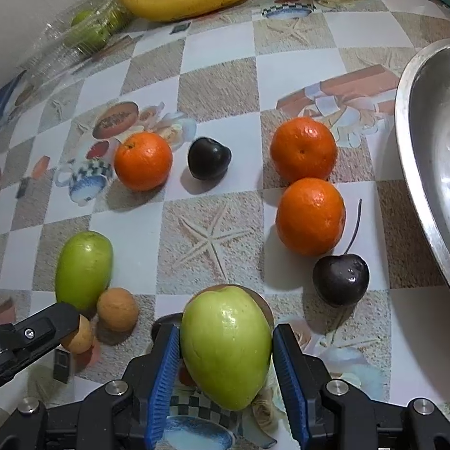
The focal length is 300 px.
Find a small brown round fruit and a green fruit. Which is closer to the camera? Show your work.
Small brown round fruit: at (117, 308), depth: about 15.9 cm
Green fruit: at (225, 330), depth: about 10.7 cm
Comparison: 10.7 < 15.9
Closer to the camera: green fruit
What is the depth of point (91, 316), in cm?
18.0
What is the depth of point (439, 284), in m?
0.123
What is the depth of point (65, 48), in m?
0.286
